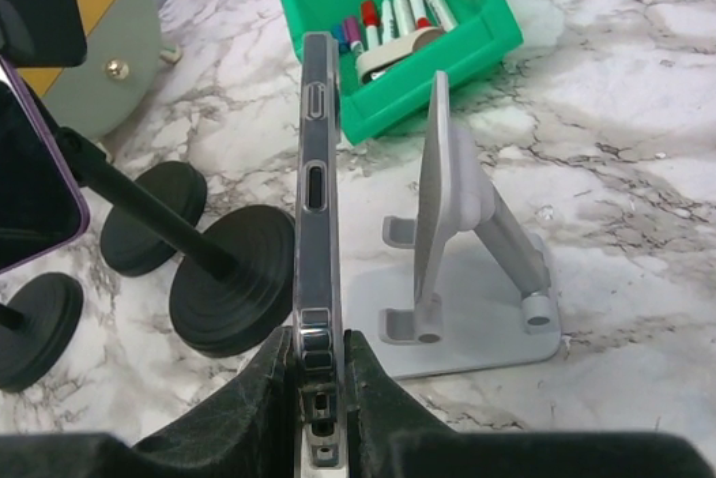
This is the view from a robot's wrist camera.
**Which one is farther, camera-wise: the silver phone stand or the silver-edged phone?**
The silver phone stand

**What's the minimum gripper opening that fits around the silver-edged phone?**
1.0 cm

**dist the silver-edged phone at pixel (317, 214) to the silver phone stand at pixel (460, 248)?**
17.4 cm

